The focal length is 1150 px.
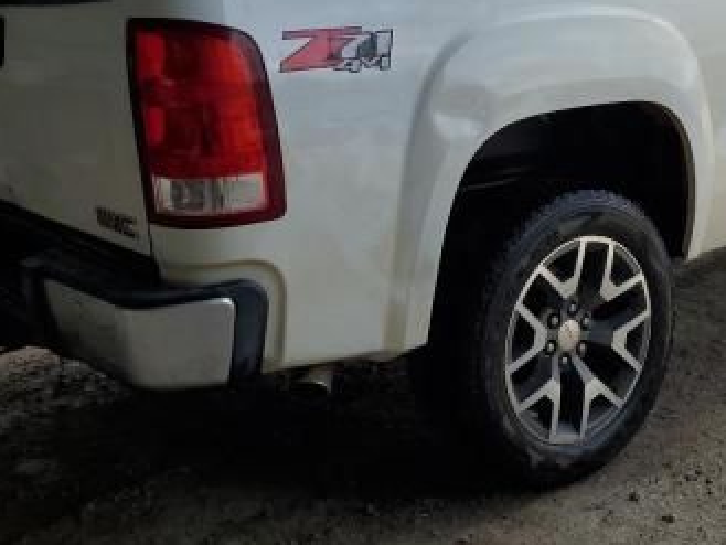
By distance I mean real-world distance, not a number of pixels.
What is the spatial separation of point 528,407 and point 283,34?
4.10ft

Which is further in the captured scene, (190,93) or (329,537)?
(329,537)

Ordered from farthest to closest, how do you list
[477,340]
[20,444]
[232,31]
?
[20,444], [477,340], [232,31]

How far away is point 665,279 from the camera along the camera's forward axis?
10.9 feet

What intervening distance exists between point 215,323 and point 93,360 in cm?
38

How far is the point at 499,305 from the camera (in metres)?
2.93

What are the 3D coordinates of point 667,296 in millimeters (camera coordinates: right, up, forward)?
(898, -73, 3349)

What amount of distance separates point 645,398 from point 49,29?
1925mm

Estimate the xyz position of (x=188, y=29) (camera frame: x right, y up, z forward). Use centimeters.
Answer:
(-35, 49, 237)

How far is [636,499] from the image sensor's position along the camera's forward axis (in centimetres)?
319

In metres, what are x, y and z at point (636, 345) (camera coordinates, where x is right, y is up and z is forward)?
(0.80, -0.21, 3.32)

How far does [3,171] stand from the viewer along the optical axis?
3168 mm

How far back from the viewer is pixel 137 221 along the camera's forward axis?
260 cm

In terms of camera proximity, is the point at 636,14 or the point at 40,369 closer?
the point at 636,14

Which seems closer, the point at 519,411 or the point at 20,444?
the point at 519,411

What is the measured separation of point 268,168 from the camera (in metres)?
2.47

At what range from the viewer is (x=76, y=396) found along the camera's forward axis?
4137 mm

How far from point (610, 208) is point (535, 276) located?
311 millimetres

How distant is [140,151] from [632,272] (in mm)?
1474

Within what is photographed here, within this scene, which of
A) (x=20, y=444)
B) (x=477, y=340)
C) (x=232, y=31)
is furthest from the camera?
(x=20, y=444)

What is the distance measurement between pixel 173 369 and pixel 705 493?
1564mm

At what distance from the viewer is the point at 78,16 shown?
8.63 feet

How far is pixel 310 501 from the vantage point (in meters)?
3.28
